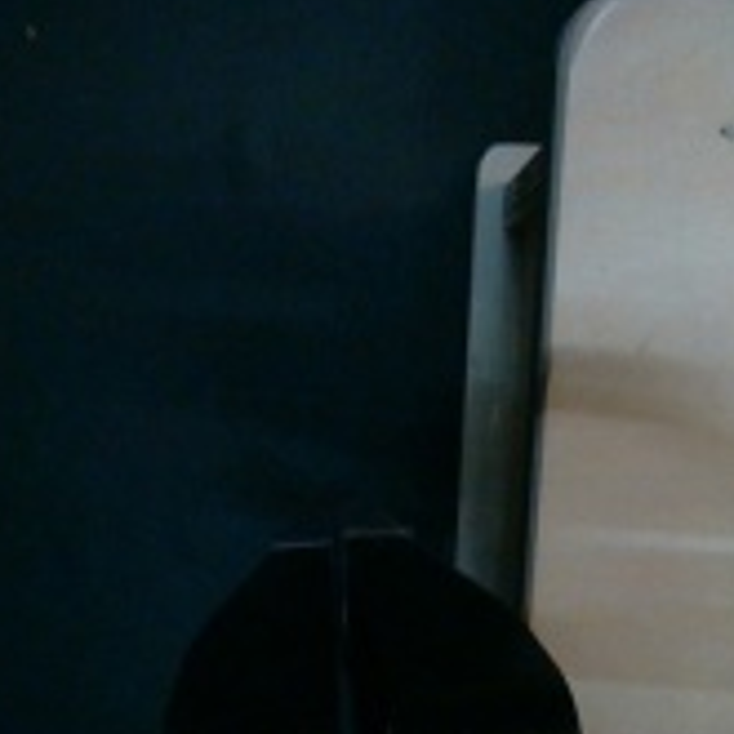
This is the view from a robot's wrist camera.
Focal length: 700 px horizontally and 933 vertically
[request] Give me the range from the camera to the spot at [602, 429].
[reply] Around 4.8 inches.
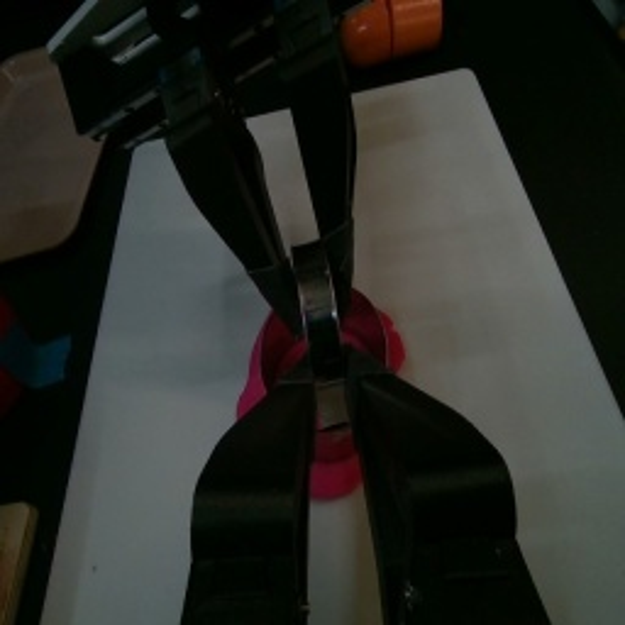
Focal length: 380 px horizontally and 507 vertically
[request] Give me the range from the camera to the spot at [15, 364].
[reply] Around 8.1 inches.
